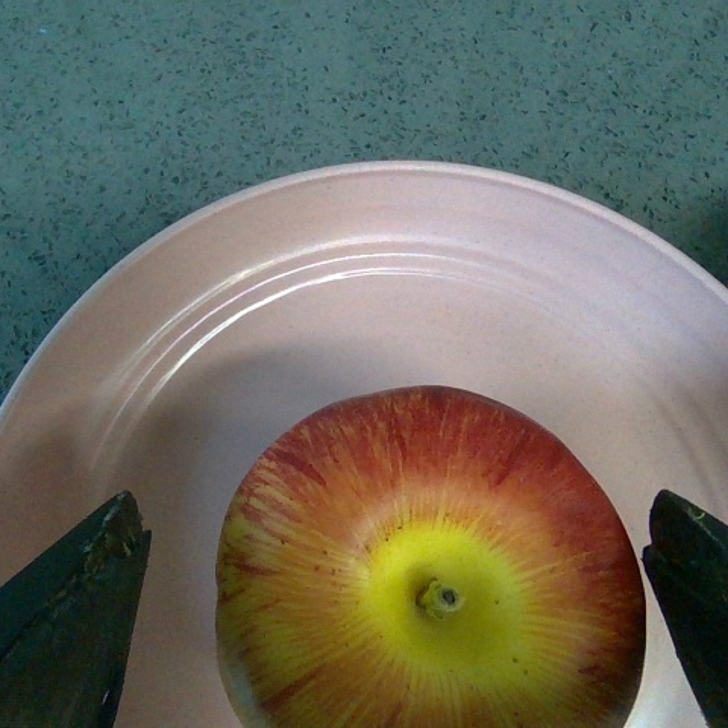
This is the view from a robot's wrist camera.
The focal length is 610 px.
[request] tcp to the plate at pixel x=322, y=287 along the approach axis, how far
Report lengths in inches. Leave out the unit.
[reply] 3.2
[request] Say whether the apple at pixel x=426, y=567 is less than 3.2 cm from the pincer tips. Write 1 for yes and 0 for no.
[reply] 1
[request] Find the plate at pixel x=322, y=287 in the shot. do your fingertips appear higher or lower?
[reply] lower
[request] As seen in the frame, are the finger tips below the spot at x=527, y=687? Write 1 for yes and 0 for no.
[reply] 0
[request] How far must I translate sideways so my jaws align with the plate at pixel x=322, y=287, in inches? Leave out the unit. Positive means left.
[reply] +0.4
